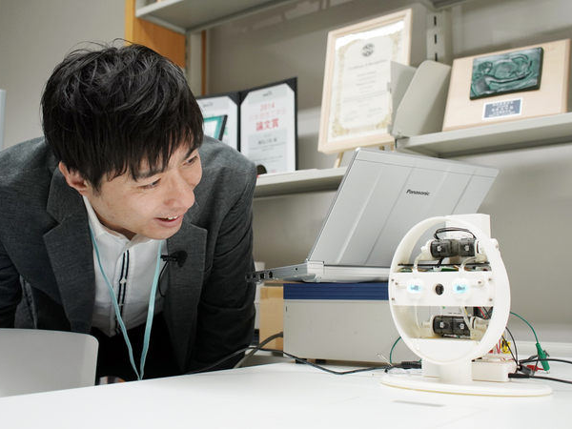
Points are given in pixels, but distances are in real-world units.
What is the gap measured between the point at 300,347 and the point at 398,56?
0.90 metres

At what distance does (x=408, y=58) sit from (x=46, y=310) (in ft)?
3.62

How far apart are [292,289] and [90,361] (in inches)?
15.3

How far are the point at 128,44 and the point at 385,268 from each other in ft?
2.01

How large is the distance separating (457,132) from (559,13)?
1.57 ft

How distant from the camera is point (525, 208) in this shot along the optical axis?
1.53m

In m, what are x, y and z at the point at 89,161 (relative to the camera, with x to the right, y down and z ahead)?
(-0.31, -0.08, 0.90)

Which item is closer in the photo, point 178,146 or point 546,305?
point 178,146

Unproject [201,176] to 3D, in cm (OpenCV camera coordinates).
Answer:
(-16, -7, 107)

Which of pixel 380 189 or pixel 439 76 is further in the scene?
pixel 439 76

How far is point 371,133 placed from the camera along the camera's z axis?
160cm

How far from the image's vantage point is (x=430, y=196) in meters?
1.07

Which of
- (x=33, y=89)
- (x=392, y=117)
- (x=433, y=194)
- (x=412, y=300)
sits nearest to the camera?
(x=412, y=300)

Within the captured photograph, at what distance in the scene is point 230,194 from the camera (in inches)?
45.9

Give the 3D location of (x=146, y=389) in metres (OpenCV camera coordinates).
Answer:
(-0.18, 0.22, 0.73)

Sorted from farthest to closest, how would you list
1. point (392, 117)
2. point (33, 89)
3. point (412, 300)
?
point (33, 89)
point (392, 117)
point (412, 300)

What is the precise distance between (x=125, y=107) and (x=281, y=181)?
86cm

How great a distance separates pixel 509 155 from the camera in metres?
1.56

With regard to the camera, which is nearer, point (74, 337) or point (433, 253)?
point (433, 253)

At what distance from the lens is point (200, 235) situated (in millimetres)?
1121

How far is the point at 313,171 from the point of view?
1.64 metres

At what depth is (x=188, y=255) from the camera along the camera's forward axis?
1117mm

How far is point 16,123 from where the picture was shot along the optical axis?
2.78 meters
